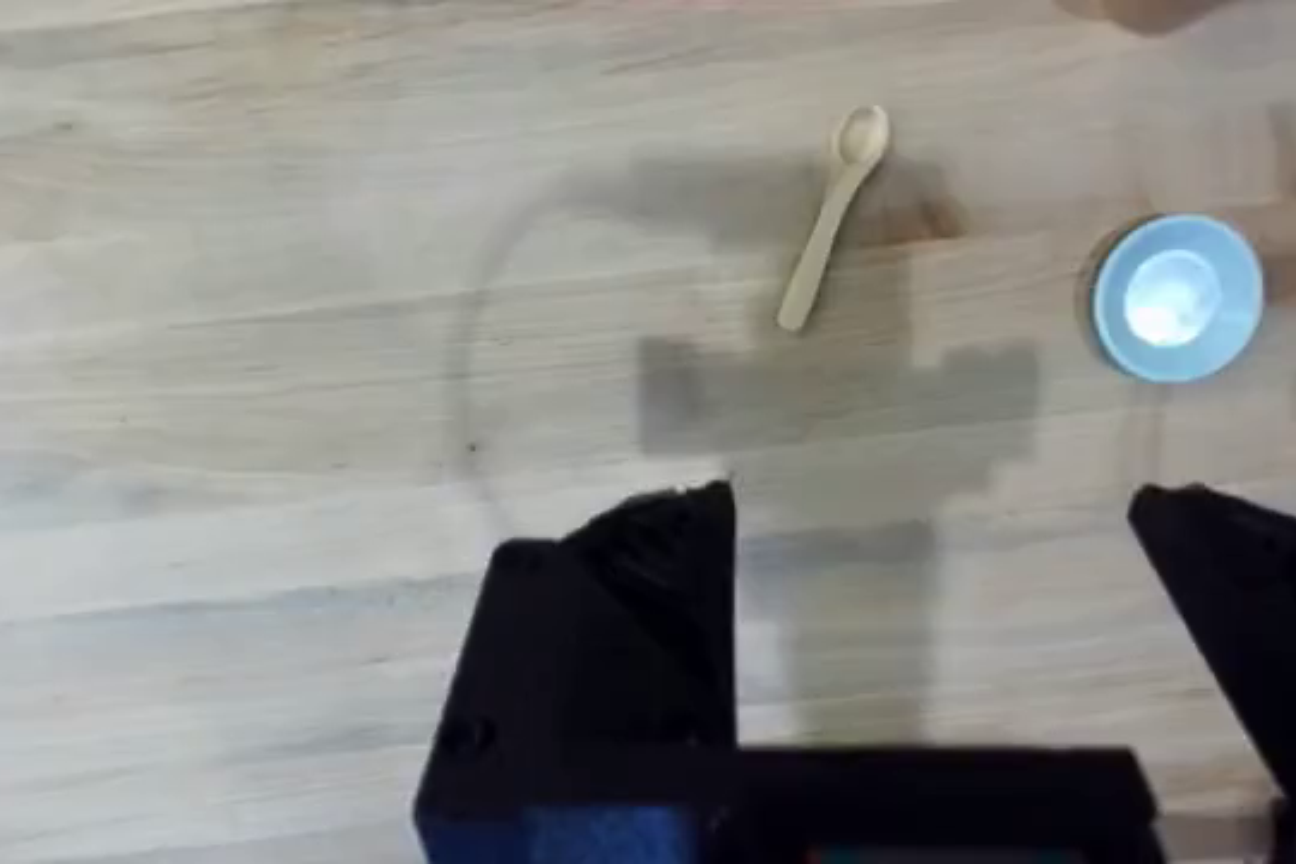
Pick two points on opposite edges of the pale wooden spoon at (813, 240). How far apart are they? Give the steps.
Real span ≈ 10.7 cm
Opposite edges: (777, 318), (876, 107)
Apparent span = √((876 − 777)² + (318 − 107)²) = 233 px
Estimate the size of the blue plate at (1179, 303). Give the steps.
Real span ≈ 7.9 cm
Opposite edges: (1095, 300), (1263, 300)
Apparent span = 1263 − 1095 = 168 px
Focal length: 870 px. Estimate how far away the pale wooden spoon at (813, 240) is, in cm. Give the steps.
Depth = focal length × real span ÷ apparent span = 870 × 10.7 ÷ 233 = 40.0 cm
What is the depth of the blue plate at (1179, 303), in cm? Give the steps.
Depth = focal length × real span ÷ apparent span = 870 × 7.9 ÷ 168 = 40.9 cm
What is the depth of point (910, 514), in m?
0.442
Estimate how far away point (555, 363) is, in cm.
42.6
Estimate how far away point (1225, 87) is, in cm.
40.6
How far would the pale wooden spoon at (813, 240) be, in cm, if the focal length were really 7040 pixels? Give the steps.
Depth = focal length × real span ÷ apparent span = 7040 × 10.7 ÷ 233 = 323.3 cm
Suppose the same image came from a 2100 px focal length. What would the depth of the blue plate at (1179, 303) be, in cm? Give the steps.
Depth = focal length × real span ÷ apparent span = 2100 × 7.9 ÷ 168 = 98.8 cm
